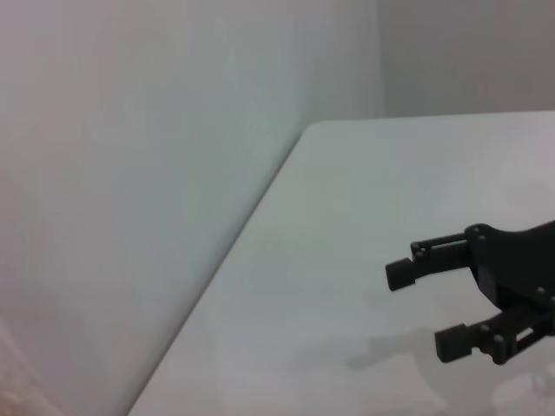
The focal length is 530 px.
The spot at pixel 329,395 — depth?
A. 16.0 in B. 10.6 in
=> A
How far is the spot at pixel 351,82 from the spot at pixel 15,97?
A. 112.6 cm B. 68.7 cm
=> B
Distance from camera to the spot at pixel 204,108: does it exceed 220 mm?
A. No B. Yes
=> B
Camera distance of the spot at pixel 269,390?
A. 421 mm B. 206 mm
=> A
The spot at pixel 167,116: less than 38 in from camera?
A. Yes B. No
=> A
